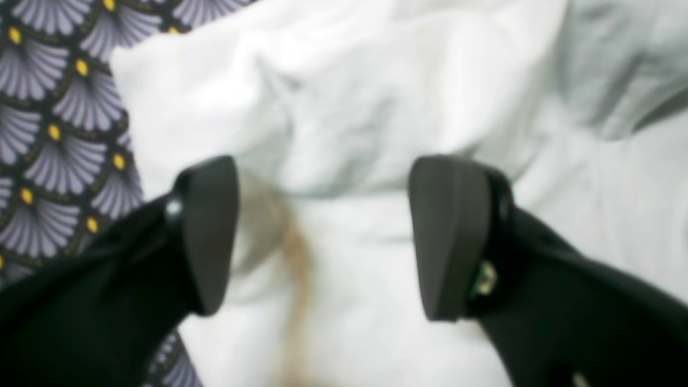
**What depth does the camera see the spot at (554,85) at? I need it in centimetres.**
13.7 centimetres

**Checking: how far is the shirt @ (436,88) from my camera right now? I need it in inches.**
4.7 inches

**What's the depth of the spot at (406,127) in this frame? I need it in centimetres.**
11.8 centimetres

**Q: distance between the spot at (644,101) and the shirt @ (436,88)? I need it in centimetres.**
8.4 centimetres

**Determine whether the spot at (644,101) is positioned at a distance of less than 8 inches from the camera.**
yes

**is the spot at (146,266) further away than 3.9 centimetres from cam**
yes

